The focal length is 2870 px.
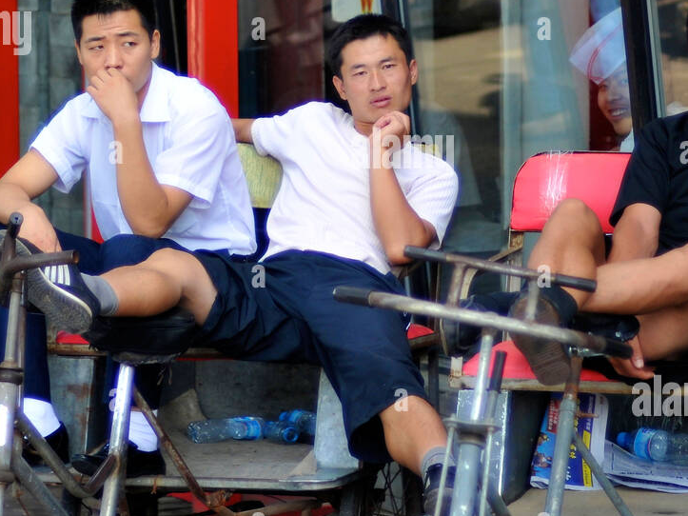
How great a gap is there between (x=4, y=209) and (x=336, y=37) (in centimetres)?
137

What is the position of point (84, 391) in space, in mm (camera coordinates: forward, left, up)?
(8684, 783, -403)

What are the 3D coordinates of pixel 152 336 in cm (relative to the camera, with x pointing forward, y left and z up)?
(787, 52, -21)

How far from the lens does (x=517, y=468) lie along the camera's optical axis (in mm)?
8029

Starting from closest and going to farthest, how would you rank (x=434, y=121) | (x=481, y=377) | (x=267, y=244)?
1. (x=481, y=377)
2. (x=267, y=244)
3. (x=434, y=121)

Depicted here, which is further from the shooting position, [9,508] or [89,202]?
[89,202]

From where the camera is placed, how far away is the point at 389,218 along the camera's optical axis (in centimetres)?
867

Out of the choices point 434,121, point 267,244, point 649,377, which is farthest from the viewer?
point 434,121

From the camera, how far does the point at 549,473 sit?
314 inches

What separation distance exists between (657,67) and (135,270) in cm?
329

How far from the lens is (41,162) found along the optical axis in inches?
361

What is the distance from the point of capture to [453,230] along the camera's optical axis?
1240 centimetres

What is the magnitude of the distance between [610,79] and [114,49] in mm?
2756

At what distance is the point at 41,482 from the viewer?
24.1 ft

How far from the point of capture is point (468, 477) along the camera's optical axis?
20.4ft

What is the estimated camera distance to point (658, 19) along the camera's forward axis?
1067 cm

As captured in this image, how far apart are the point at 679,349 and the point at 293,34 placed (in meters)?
5.93

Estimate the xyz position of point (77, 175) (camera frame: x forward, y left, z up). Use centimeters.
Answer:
(941, 87, 27)

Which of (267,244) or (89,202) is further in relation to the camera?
(89,202)

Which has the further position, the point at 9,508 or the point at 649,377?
the point at 9,508

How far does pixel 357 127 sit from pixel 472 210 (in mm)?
3024

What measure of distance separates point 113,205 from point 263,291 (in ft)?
2.42

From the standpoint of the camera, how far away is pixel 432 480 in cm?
742
